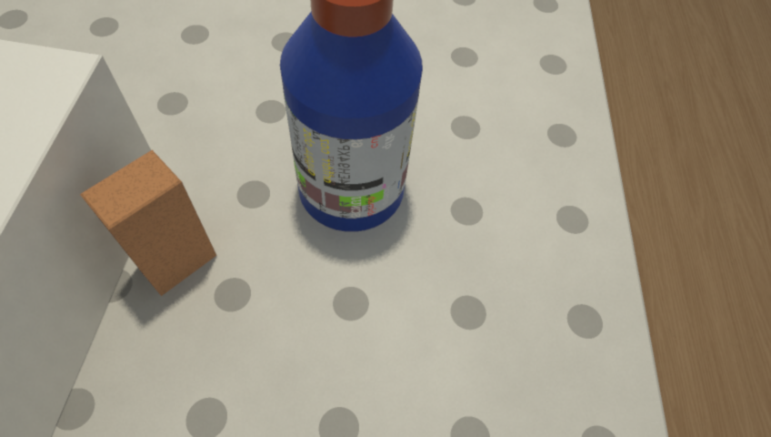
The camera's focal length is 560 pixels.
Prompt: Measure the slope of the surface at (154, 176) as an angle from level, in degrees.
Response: 0 degrees.

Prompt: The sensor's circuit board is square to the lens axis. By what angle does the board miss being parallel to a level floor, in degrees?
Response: 30 degrees.

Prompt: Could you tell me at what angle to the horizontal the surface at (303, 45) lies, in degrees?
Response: 58 degrees.

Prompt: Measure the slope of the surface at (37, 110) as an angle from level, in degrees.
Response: 0 degrees.

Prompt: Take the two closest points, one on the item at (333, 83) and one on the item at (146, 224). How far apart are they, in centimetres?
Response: 5.1 cm.

